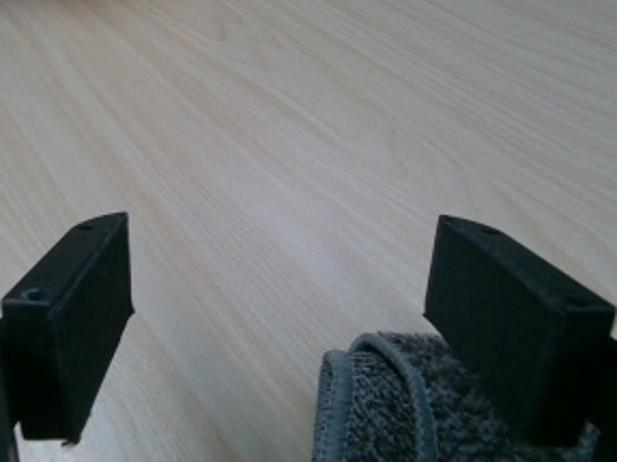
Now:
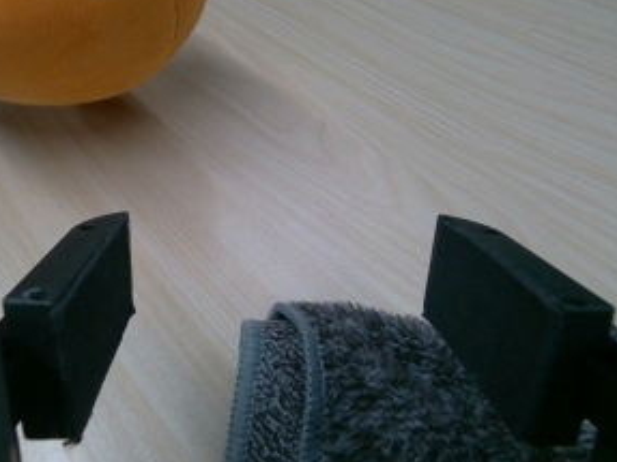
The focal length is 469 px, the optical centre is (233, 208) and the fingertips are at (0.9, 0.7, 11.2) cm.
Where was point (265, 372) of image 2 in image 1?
[358, 413]
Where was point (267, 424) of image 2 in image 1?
out of view
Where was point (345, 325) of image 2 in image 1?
[445, 363]
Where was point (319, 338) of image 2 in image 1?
[424, 381]
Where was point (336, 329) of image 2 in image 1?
[439, 370]
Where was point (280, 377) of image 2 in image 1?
[374, 418]
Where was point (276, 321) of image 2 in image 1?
[365, 353]
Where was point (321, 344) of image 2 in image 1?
[428, 389]
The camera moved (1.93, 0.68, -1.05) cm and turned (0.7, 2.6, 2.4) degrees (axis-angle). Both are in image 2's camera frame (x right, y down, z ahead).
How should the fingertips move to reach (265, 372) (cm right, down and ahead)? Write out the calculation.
In image 1: (358, 413)
Lens distortion: small
Corrected for the turn = (358, 413) rotated by (-0.7, -2.6, -2.4) degrees = (345, 413)
Shift in x = 345 - 265 = 80 px
Pixels from centre = 345 - 233 = 112 px
Depth = (focal length * move right - pixels from centre * move ahead) / shift = (469 * 1.93 - 112 * (-1.05)) / 80 = (905.17 - (-117.6)) / 80 = 1022.77 / 80 = 12.8 cm
Right of the camera = (x - centre x) * depth / focal length = (265 - 233) * 12.8 / 469 = 0.9 cm
Down from the camera = (y - centre y) * depth / focal length = (372 - 208) * 12.8 / 469 = 4.5 cm
Offset = (right, down, depth) - fingertips = (0.9, 4.5, 12.8) - (0.9, 0.7, 11.2) = (0.0, 3.8, 1.6) cm
Between the fingers? no
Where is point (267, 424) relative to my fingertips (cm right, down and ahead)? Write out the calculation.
In image 1: out of view, so can't triangulate
Depth by eye ≈ 12.4 cm
Right of the camera = (x - centre x) * depth / focal length = (267 - 233) * 12.4 / 469 = 0.9 cm
Down from the camera = (y - centre y) * depth / focal length = (424 - 208) * 12.4 / 469 = 5.7 cm
Offset = (right, down, depth) - fingertips = (0.9, 5.7, 12.4) - (0.9, 0.7, 11.2) = (0.0, 5.0, 1.2) cm
Between the fingers? no
